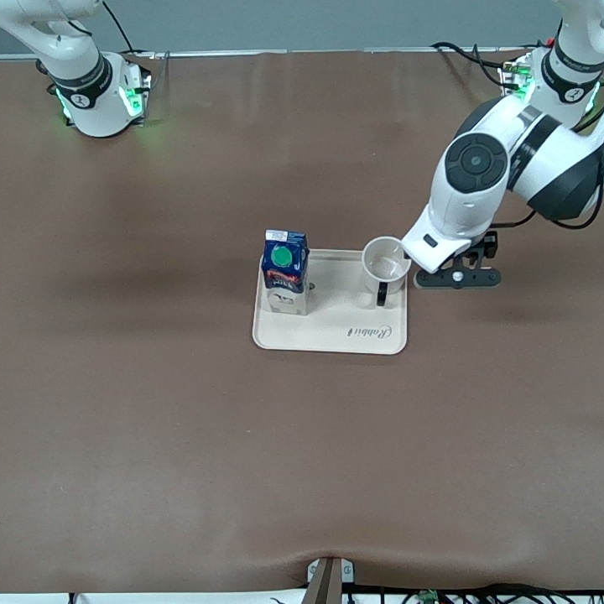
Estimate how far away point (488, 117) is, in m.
0.651
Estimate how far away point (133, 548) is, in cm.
98.0
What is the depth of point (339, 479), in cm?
101.2
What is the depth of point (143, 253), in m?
1.183
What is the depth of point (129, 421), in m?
1.057
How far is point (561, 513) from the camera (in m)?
0.980
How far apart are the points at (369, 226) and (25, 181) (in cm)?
77.9
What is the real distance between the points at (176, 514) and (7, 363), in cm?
46.0
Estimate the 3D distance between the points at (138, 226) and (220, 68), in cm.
45.5
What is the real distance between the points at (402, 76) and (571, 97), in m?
0.385
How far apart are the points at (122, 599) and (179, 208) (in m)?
0.765
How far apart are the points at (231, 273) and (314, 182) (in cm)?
27.9
